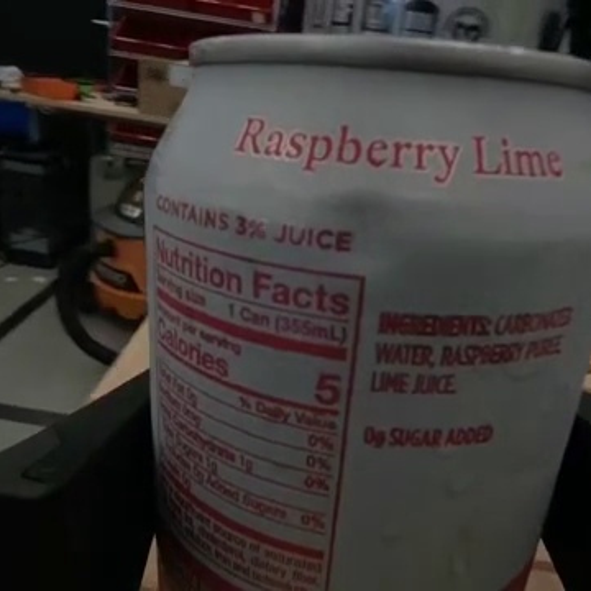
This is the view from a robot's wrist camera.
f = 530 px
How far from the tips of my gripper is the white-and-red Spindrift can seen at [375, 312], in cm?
5.3
